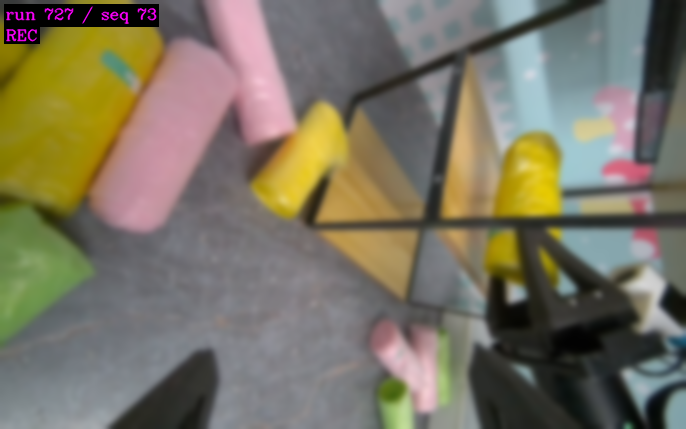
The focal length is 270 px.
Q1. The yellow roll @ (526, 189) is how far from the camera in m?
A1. 0.245 meters from the camera.

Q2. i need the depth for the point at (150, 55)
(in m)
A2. Looks like 0.191 meters.

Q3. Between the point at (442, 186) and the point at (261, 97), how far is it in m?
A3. Straight line: 0.181 meters.

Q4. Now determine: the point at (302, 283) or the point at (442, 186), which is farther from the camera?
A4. The point at (302, 283) is further.

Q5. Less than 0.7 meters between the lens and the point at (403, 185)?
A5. yes

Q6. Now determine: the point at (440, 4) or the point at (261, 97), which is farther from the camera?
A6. The point at (440, 4), by depth.

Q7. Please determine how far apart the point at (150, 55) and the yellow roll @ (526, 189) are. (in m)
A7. Looks like 0.318 meters.

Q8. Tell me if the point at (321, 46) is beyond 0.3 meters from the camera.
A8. yes

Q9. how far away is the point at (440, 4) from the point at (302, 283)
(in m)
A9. Roughly 0.522 meters in a straight line.

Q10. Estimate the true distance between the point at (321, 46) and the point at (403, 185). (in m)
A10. It comes to 0.263 meters.

